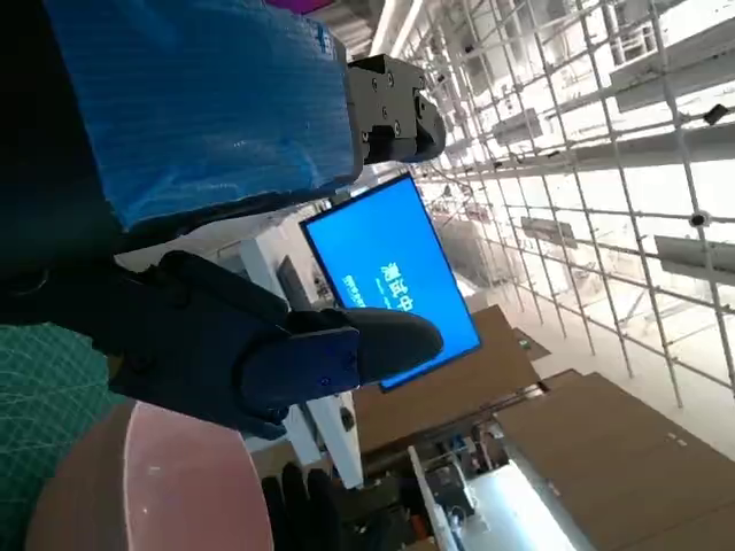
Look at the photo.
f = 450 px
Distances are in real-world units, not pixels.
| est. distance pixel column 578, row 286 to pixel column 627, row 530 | 2.96 m |
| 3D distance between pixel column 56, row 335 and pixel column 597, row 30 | 3.72 m |
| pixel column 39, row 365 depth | 0.32 m |
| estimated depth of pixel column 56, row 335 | 0.35 m |
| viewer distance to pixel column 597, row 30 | 3.07 m |
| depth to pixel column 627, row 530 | 2.03 m |
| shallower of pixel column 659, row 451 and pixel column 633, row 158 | Pixel column 659, row 451 |
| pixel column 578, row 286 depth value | 4.61 m |
